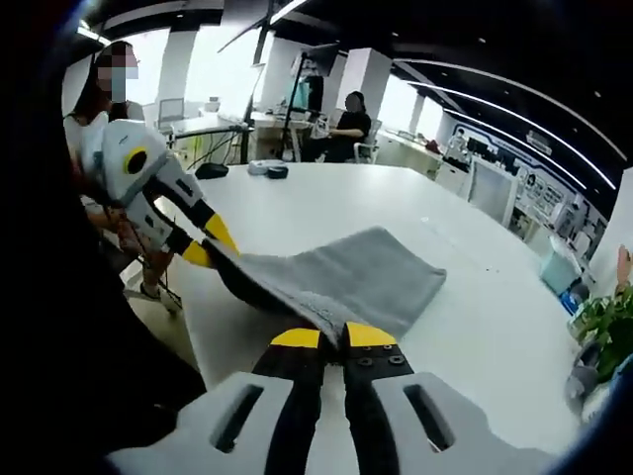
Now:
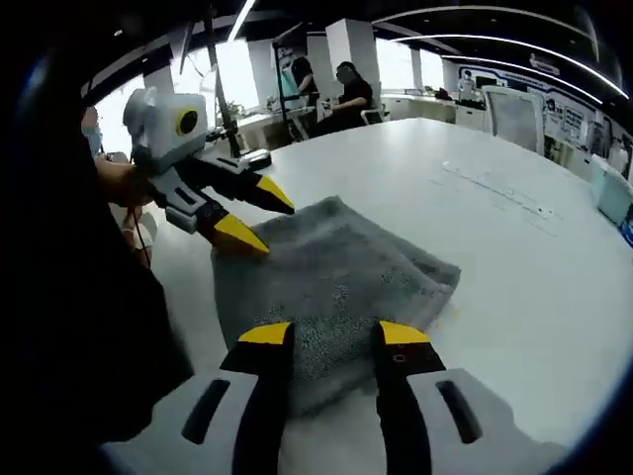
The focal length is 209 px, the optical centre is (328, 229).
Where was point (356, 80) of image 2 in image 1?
[361, 112]
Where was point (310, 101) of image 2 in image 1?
[310, 117]
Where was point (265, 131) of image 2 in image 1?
[260, 131]
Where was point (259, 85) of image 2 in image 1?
[269, 81]
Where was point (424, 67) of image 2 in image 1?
[424, 115]
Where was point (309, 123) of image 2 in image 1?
[302, 137]
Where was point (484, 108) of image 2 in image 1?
[467, 171]
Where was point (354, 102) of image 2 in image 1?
[351, 132]
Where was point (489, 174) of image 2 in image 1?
[454, 234]
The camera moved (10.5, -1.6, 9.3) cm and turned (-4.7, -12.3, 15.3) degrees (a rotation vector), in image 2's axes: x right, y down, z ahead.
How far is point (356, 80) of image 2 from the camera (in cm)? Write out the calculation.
In image 1: (361, 112)
Lens distortion: too large to triangulate
Depth by eye ≈ 180.0 cm
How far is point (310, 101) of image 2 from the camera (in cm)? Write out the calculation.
In image 1: (310, 117)
Lens distortion: too large to triangulate
Depth by eye ≈ 215.8 cm
